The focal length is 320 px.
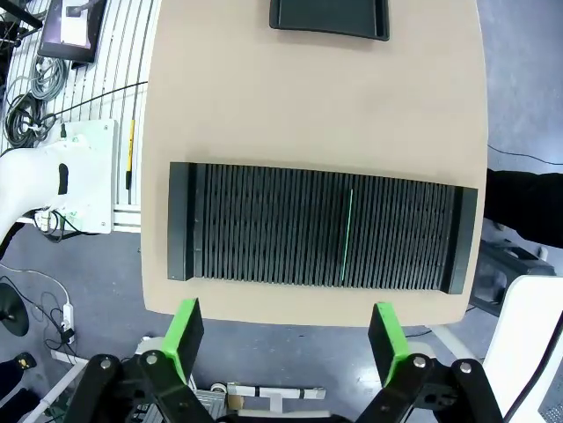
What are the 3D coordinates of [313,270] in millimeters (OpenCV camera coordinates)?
(49, 79, 483)

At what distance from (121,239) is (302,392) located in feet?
4.024

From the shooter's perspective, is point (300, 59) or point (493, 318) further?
point (493, 318)

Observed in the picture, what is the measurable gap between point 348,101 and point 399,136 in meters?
0.100

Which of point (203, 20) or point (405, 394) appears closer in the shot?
point (405, 394)

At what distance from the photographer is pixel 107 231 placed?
0.612 metres

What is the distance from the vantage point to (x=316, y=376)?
5.028ft

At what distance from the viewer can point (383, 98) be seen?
0.466 m

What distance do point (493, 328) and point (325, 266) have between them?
1638 mm

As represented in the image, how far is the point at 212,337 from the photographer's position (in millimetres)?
1501

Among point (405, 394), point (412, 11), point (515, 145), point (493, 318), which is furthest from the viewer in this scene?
point (493, 318)

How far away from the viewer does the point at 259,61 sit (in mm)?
456

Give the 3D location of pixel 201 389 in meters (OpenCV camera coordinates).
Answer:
(-0.451, 0.943, 1.541)

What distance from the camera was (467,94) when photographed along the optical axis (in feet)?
1.517

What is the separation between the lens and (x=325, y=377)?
153.4 cm

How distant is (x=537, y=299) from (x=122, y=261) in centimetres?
163.8

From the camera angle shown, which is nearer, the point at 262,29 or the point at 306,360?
the point at 262,29

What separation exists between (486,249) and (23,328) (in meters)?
2.678

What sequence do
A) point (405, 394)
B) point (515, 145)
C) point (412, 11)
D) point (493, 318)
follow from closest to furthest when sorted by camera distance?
point (405, 394)
point (412, 11)
point (515, 145)
point (493, 318)

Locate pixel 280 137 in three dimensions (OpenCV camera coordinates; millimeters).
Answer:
(-3, -127, 475)

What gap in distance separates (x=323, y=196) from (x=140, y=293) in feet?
4.295

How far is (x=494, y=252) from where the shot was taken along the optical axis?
120.7 centimetres

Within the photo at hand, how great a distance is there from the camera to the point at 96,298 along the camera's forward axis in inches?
56.74
